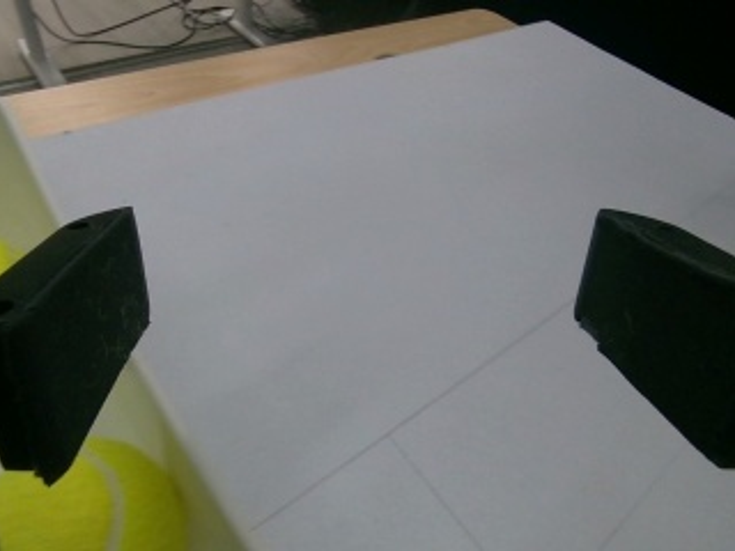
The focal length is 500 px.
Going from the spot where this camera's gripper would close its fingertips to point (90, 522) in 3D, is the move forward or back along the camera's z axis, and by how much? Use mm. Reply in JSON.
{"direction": "forward", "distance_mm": 28}

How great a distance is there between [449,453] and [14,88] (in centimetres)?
180.8

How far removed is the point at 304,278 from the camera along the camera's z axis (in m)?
0.290

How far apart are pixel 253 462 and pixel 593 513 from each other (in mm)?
156

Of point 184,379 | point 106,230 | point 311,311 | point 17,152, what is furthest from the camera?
point 311,311

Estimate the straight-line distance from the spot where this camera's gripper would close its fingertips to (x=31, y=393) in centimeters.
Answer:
6.5

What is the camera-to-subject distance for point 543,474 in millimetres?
240

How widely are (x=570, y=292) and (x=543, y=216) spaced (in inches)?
2.86

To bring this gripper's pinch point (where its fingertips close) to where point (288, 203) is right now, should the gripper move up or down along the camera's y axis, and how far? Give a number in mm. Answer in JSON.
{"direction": "up", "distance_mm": 44}

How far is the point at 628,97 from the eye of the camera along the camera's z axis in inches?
21.96

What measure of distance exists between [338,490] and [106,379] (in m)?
0.158

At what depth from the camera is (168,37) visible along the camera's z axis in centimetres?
188.6

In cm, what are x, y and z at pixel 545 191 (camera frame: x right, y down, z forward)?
(13.8, -6.6, 40.1)

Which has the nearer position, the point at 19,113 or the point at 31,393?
the point at 31,393

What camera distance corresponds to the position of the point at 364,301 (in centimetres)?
28.8

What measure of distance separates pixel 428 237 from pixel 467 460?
0.149 m

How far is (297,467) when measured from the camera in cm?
21.6

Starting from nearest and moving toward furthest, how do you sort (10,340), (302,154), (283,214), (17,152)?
(10,340), (17,152), (283,214), (302,154)

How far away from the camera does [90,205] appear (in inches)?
11.68

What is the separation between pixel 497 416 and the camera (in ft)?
0.839

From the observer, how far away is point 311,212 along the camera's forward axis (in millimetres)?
330

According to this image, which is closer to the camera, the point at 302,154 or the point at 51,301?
the point at 51,301

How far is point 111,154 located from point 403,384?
9.88 inches

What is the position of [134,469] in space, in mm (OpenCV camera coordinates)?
(-72, 60, 149)

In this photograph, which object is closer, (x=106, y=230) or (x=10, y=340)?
(x=10, y=340)

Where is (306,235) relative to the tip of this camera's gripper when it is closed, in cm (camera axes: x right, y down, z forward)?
(-3.6, -2.1, 20.7)

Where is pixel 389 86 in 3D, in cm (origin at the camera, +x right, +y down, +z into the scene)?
(2.0, -17.7, 46.7)
